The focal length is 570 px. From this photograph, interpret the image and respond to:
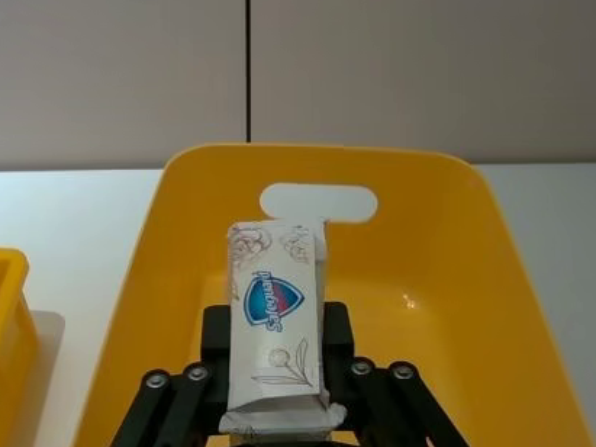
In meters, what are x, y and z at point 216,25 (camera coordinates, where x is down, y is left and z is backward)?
(-0.167, 0.069, -0.479)

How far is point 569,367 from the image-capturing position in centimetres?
42.5

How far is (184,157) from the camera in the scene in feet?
1.182

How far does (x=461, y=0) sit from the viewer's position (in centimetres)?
48.2

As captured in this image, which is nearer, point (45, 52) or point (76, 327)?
point (76, 327)

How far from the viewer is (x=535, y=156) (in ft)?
2.004

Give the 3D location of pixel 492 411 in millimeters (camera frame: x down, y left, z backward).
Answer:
(106, -109, -327)

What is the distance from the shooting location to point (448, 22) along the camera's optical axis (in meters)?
0.496

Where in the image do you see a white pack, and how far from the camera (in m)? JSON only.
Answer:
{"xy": [277, 283], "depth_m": 0.142}

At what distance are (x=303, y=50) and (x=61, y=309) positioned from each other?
0.971 ft

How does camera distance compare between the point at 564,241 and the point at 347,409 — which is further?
the point at 564,241

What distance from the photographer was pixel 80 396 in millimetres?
358

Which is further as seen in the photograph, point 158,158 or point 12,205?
point 158,158

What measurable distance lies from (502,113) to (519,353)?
32.3 cm

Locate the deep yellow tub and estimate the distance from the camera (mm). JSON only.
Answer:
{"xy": [512, 298], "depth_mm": 319}

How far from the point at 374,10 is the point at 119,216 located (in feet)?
0.919

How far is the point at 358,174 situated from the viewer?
38.6 cm

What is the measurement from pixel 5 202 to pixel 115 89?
0.143m

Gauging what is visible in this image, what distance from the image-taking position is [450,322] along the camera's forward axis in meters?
0.401
